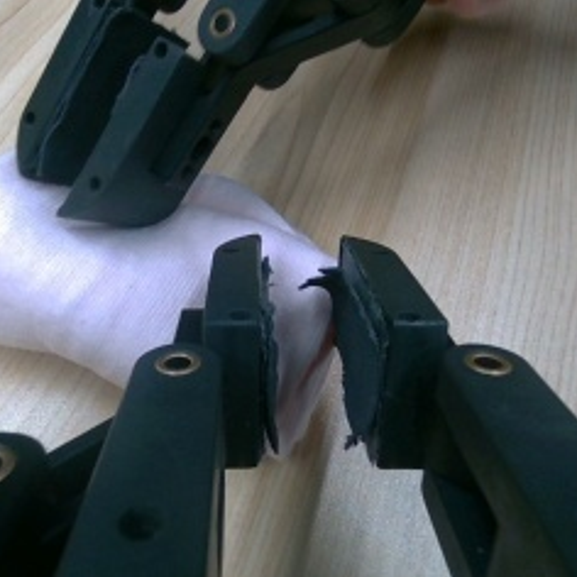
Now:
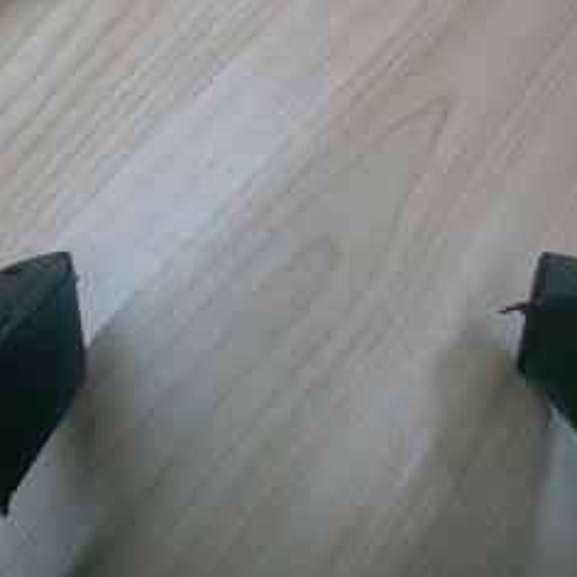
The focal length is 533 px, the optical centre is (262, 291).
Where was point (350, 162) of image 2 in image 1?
out of view
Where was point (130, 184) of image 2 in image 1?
out of view
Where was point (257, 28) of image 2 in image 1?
out of view
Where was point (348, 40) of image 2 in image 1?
out of view
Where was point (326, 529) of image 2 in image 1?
out of view
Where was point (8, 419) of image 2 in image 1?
on the gripper
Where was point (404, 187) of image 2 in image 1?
out of view
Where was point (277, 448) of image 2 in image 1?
out of view
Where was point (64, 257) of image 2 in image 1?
on the gripper
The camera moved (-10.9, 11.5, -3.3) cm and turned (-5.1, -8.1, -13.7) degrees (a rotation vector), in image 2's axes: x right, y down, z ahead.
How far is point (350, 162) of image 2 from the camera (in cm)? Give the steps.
In image 1: out of view, so can't triangulate
Estimated depth ≈ 11.9 cm
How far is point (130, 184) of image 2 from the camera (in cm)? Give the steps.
In image 1: out of view, so can't triangulate
Estimated depth ≈ 11.6 cm
